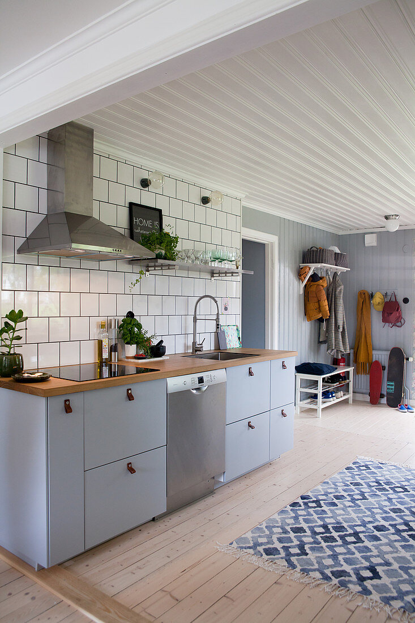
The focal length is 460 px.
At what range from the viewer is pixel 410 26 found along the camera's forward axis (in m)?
1.99

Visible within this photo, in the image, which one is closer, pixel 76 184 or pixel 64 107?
pixel 64 107

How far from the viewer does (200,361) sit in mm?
3258

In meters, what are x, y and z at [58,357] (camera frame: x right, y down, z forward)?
(-0.93, 0.29, 2.85)

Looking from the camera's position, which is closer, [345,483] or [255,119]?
[255,119]

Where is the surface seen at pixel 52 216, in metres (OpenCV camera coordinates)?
(-0.91, -0.56, 2.69)

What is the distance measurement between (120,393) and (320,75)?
6.47 ft

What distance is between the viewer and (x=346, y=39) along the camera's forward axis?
2.05 metres

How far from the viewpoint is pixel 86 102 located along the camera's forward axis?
200 centimetres

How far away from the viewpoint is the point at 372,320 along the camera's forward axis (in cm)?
663

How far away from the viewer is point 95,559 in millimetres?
2352

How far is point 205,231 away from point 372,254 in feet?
11.6

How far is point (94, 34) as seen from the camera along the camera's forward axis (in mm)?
1854

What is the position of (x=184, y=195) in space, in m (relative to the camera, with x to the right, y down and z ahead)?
(-0.19, -0.98, 3.86)

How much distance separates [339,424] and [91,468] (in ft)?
12.0

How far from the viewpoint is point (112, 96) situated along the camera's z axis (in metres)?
1.95

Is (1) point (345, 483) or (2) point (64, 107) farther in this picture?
(1) point (345, 483)

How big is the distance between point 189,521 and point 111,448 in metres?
0.78

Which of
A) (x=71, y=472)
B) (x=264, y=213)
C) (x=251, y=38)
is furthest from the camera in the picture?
(x=264, y=213)

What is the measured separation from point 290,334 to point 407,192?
218cm

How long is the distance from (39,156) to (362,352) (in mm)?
5239

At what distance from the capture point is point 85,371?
2652mm

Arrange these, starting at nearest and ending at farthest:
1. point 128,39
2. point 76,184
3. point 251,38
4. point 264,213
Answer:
point 251,38 → point 128,39 → point 76,184 → point 264,213
